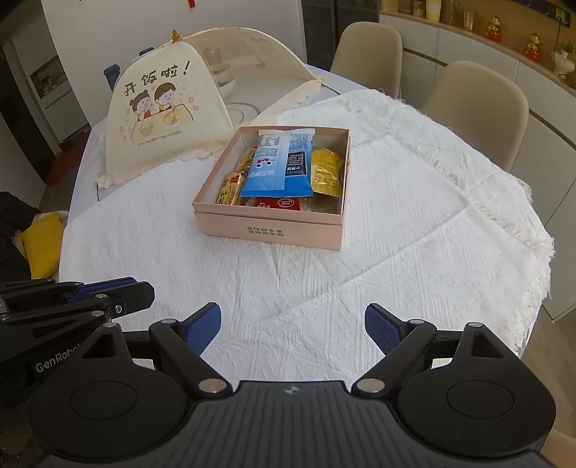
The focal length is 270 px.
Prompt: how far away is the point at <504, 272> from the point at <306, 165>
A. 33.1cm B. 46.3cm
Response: A

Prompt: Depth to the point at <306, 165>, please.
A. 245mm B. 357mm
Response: B

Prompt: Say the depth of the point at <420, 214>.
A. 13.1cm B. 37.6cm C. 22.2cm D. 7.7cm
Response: B

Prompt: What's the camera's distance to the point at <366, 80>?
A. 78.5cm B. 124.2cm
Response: B

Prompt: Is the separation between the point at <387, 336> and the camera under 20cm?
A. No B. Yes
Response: B

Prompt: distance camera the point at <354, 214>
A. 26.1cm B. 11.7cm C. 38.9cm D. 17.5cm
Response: C

